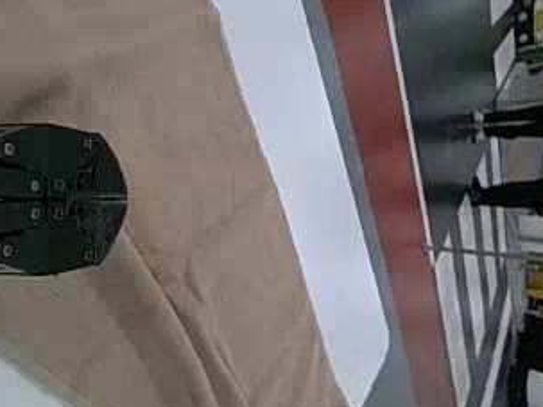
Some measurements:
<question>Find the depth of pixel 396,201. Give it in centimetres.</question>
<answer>289.9 cm</answer>
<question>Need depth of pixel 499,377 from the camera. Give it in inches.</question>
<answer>247.7 in</answer>
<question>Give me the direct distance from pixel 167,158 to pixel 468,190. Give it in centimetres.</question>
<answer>489.1 cm</answer>
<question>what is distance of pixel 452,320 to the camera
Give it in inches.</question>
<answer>163.4 in</answer>
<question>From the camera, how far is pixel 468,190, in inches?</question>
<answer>181.0 in</answer>
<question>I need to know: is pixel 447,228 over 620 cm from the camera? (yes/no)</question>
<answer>No</answer>
